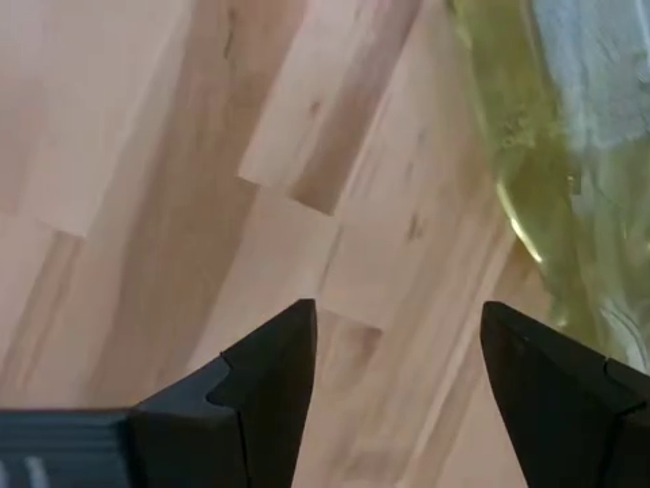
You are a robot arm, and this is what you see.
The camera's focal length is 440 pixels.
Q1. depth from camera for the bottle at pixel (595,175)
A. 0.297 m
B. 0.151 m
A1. B

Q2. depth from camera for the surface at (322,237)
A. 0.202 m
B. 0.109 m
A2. A

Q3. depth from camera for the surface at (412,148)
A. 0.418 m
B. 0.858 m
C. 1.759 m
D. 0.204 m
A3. D

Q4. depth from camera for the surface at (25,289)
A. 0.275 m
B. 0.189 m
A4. B

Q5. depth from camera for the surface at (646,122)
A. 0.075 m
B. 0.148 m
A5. B

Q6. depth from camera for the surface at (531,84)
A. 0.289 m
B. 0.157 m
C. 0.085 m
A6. B

